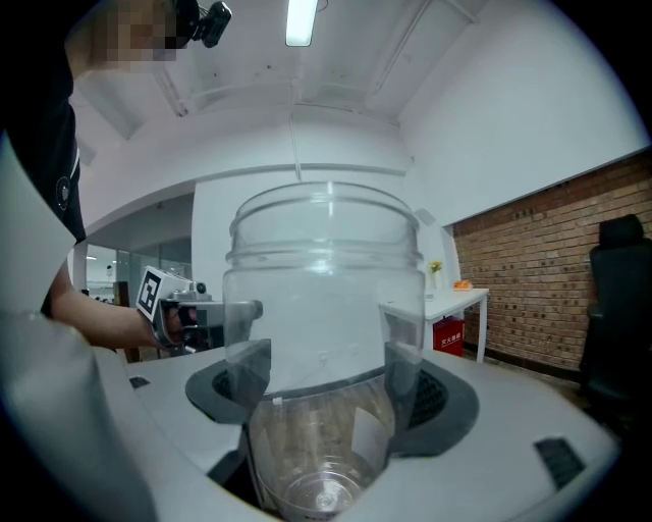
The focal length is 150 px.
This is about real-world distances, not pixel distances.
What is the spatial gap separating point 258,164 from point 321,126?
846mm

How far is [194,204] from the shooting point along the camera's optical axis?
1.12 metres

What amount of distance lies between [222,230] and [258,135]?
1.08 metres

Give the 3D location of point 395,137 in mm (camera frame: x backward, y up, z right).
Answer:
(-1566, 1605, 890)

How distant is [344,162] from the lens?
4.514 feet

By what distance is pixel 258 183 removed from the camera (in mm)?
1247

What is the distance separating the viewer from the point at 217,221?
1144 mm

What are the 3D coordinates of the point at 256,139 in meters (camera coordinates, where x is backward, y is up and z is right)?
(-1.247, 1.252, -0.721)

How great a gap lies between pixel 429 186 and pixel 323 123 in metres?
1.39

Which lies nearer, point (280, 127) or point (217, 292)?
point (217, 292)

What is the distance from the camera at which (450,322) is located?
3.340 feet

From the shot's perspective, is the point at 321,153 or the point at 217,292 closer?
the point at 217,292

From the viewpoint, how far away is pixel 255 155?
48.32 inches

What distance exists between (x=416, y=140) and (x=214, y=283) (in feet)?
8.55

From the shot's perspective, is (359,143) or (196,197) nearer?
(196,197)

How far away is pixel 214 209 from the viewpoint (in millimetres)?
1149

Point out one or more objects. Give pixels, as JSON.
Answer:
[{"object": "clear plastic cup", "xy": [324, 337]}]

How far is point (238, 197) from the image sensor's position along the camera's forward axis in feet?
3.94
